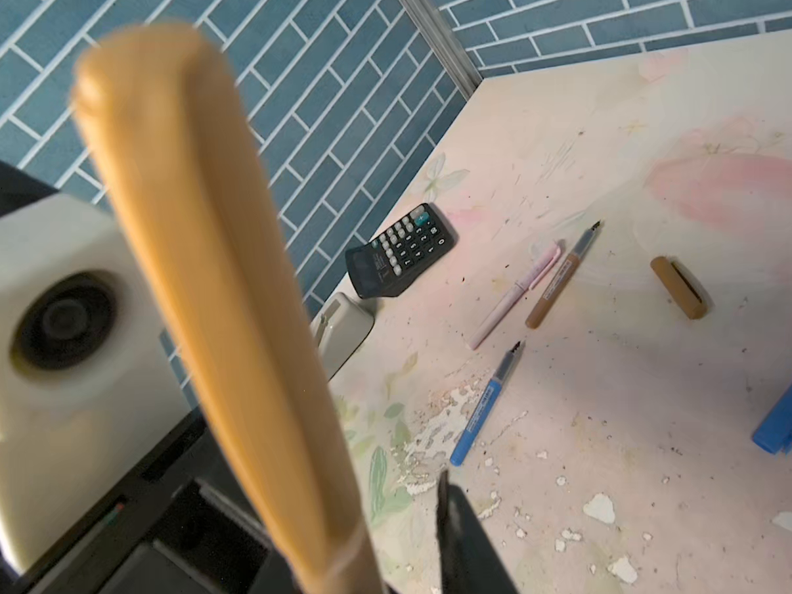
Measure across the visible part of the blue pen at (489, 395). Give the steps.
True size ≈ 12.2 cm
Edges: (454, 465), (517, 342)
Apparent size = √((517 − 454)² + (465 − 342)²) = 138 px
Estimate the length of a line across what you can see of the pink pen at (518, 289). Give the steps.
True size ≈ 13.5 cm
Edges: (467, 344), (560, 246)
Apparent size = √((560 − 467)² + (344 − 246)²) = 135 px
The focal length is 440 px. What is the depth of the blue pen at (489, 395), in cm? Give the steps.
Depth = focal length × true size / apparent size = 440 × 12.2 / 138 = 38.9 cm
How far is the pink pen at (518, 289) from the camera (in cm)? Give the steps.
Depth = focal length × true size / apparent size = 440 × 13.5 / 135 = 44.0 cm
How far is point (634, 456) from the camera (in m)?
0.317
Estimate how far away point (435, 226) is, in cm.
60.9
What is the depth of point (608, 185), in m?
0.469
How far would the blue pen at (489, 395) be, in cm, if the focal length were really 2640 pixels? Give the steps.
Depth = focal length × true size / apparent size = 2640 × 12.2 / 138 = 233.4 cm
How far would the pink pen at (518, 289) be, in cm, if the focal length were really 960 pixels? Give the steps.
Depth = focal length × true size / apparent size = 960 × 13.5 / 135 = 96.0 cm
